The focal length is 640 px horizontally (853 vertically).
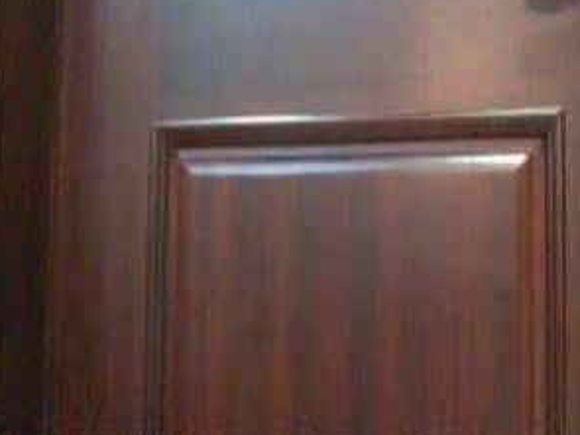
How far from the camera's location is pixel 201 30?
0.722m

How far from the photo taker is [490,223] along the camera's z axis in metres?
0.624

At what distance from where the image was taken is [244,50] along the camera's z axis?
2.325 ft

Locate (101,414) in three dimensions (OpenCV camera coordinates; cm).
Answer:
(-19.6, 15.6, 69.0)

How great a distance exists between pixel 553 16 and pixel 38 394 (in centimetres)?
61.1

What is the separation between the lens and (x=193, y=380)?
67.5cm

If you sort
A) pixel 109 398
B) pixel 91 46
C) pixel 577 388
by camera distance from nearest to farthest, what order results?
1. pixel 577 388
2. pixel 109 398
3. pixel 91 46

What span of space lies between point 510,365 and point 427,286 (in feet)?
0.334

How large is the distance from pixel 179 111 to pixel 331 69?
16.7 cm

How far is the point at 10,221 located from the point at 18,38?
13.9cm

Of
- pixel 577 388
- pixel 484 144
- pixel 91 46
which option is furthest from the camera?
pixel 91 46

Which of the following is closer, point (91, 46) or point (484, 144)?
point (484, 144)

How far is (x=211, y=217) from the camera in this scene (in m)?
0.693

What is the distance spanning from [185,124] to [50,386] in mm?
253

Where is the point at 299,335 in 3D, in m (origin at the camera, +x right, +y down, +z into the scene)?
(0.013, 0.091, 0.655)

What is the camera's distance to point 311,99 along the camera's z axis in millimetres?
684

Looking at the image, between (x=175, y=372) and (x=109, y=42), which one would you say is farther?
(x=109, y=42)

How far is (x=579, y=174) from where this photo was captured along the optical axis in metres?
0.609

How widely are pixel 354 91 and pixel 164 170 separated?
0.704 ft

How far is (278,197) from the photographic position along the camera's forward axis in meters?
0.679

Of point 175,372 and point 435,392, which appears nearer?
point 435,392

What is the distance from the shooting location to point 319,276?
0.658 metres

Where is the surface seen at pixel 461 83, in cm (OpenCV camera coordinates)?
(18.0, -10.5, 64.9)
